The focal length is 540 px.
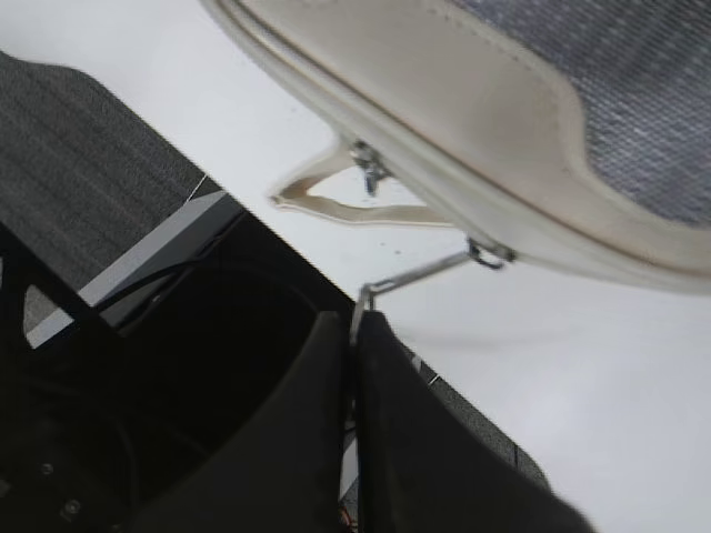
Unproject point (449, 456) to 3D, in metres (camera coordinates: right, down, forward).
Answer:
(0.012, 0.027, 0.069)

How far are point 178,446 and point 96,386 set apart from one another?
100mm

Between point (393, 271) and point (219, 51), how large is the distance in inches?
5.51

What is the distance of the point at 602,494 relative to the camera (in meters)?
0.276

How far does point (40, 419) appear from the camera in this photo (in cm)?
30.6

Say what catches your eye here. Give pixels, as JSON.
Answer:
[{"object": "zipper track", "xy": [422, 183]}]

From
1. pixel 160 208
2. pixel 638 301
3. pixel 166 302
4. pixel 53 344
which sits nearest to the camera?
pixel 638 301

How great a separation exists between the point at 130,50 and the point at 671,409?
320 mm

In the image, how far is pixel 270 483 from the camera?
0.063 meters

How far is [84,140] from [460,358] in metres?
1.074

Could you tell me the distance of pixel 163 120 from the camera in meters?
0.288

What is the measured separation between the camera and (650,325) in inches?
9.94

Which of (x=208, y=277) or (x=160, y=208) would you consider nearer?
(x=208, y=277)

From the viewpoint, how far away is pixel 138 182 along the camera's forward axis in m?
1.115

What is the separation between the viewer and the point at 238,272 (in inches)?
22.65

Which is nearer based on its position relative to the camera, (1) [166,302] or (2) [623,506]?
(2) [623,506]

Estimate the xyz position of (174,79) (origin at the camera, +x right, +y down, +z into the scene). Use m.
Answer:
(-0.094, -0.086, 0.281)

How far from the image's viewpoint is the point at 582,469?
0.275 metres
